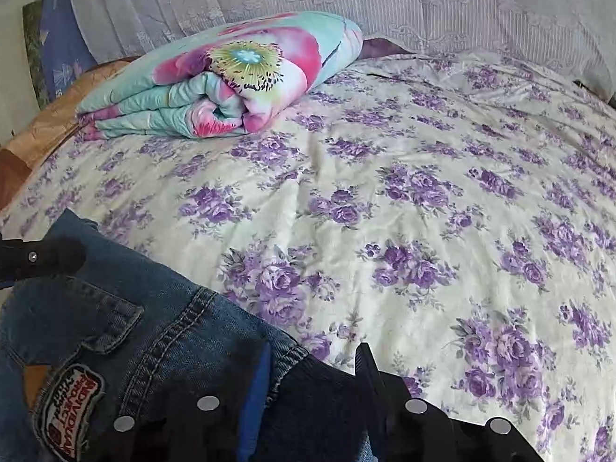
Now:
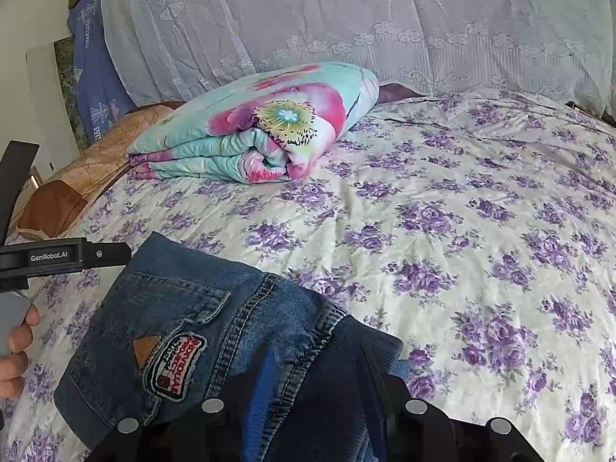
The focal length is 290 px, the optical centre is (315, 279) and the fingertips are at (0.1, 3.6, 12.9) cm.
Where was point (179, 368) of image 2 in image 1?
[70, 421]
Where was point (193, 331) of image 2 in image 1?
[89, 365]
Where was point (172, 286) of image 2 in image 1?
[72, 292]
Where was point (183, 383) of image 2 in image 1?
[76, 445]
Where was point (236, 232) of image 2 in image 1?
[169, 198]
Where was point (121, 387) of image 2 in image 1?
[15, 431]
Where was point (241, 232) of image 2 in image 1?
[175, 198]
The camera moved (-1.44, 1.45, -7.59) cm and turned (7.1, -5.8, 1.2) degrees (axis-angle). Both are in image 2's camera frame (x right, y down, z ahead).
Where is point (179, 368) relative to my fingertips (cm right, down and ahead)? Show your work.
Match in image 1: (70, 421)
Lens distortion: too large to triangulate
Depth by eye ≈ 14.5 cm
Right of the camera ≈ -7.7 cm
Down from the camera ≈ 5.0 cm
From the fingertips = (right, down, depth) − fingertips = (-7.7, 5.0, 14.5) − (0.1, 3.6, 12.9) = (-7.8, 1.4, 1.6) cm
Is that point where the fingertips would close? no
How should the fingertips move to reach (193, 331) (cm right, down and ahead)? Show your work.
Match in image 1: (89, 365)
Lens distortion: too large to triangulate
Depth by eye ≈ 16.4 cm
Right of the camera ≈ -7.4 cm
Down from the camera ≈ 3.1 cm
From the fingertips = (right, down, depth) − fingertips = (-7.4, 3.1, 16.4) − (0.1, 3.6, 12.9) = (-7.5, -0.5, 3.5) cm
Is that point where the fingertips would close? no
